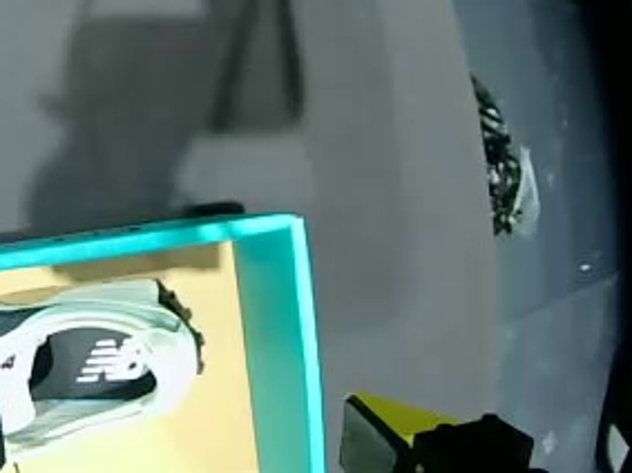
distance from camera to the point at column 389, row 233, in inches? Around 17.2 inches.
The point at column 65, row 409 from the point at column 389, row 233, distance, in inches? Around 12.2 inches.
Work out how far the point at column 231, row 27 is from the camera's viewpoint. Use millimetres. Around 370 millimetres.
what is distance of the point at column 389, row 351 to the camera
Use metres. Around 0.445 metres.
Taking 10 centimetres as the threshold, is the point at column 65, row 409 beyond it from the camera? Yes.
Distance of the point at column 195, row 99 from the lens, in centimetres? Around 36.0 centimetres.
